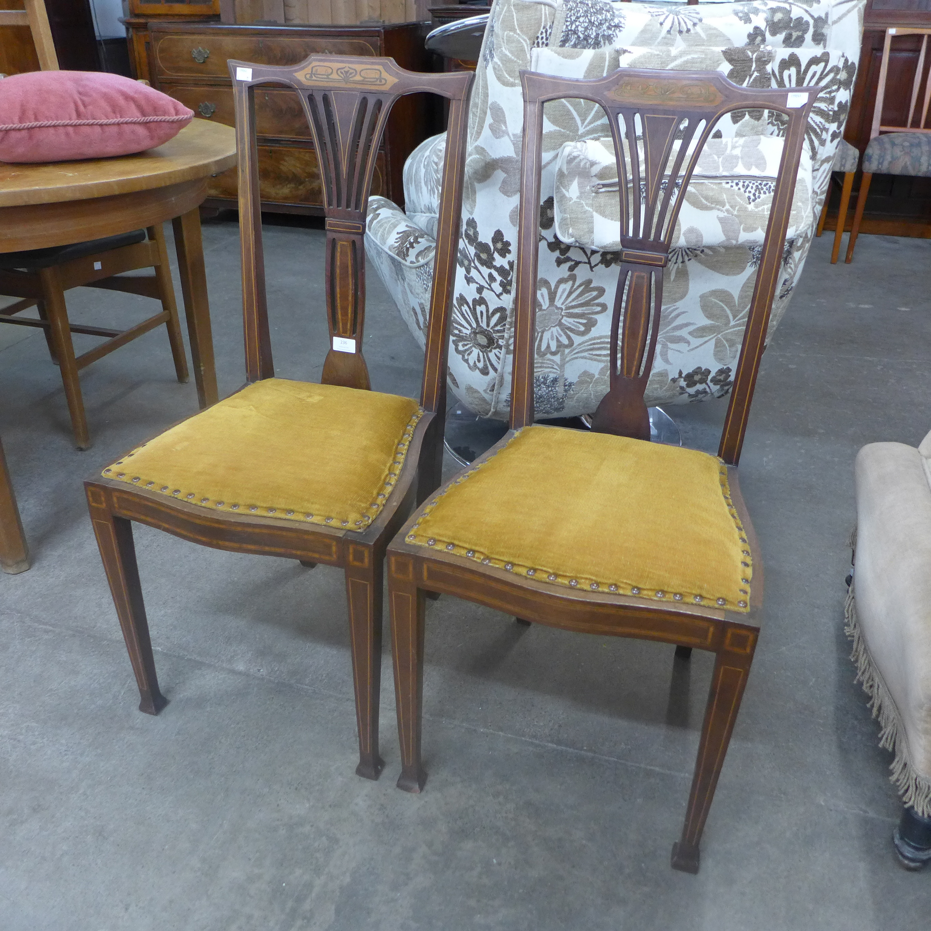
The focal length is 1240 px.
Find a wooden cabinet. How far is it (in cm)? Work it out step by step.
Pixel: (279, 109)
Opposite edges: (148, 64), (430, 134)
Size in the image = sqrt((430 - 148)^2 + (134 - 64)^2) = 291 px
Actual size: about 85.5 cm
Distance = focal length * actual size / size in the image = 1240 * 85.5 / 291 = 364.3 cm
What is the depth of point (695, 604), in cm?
132.1
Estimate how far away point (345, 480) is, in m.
1.47
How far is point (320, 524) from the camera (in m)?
1.43
